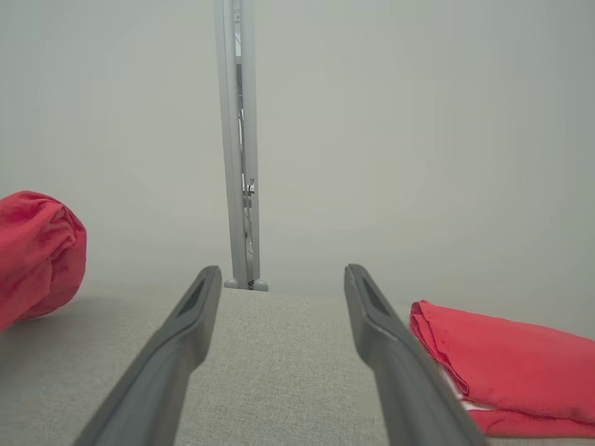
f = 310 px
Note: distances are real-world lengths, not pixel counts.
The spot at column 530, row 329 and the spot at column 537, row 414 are 6 inches apart.
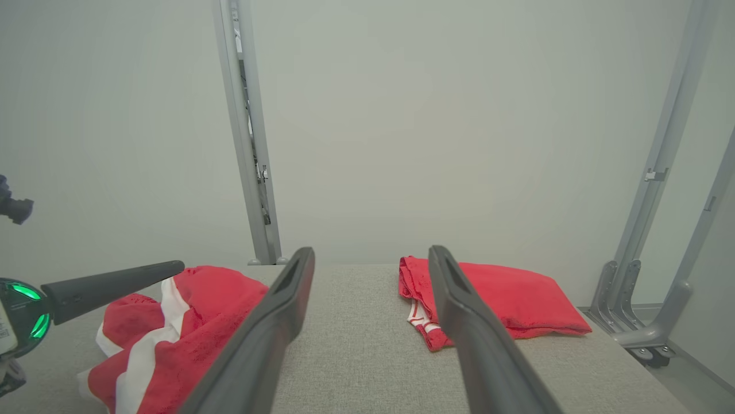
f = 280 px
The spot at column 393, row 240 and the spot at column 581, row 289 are 24 inches apart.
